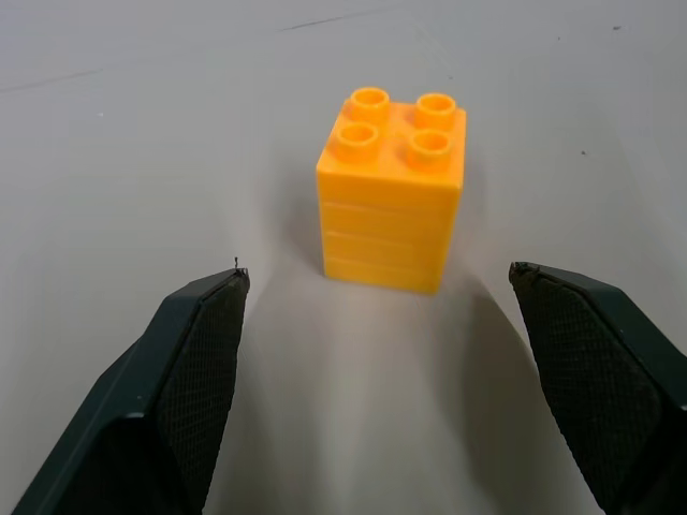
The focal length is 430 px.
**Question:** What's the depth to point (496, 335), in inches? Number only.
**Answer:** 4.1

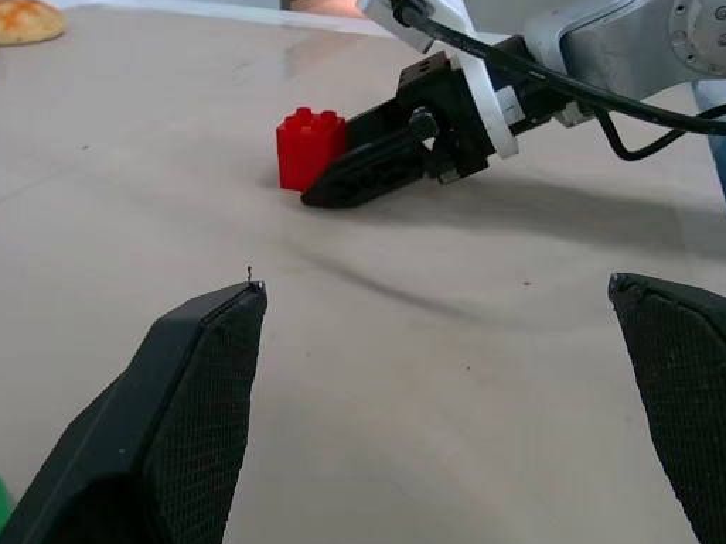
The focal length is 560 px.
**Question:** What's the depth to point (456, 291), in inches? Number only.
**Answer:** 10.2

